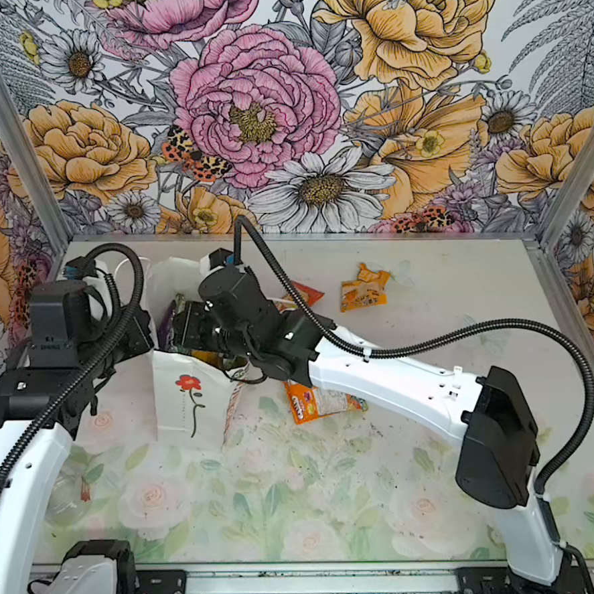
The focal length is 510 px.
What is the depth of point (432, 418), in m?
0.519
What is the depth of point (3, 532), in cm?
42.1
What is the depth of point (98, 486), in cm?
85.1
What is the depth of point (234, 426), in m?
0.932
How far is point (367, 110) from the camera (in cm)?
101.7
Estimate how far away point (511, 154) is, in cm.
110.4
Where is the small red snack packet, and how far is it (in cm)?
(309, 297), 108.2 cm
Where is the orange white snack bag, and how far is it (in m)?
(306, 402), 0.917 m
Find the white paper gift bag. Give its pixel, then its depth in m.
(189, 400), 0.789 m
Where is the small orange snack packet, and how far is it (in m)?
(369, 290), 1.094 m
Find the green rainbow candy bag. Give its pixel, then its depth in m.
(193, 335), 0.695 m
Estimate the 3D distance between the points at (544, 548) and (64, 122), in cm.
107.1
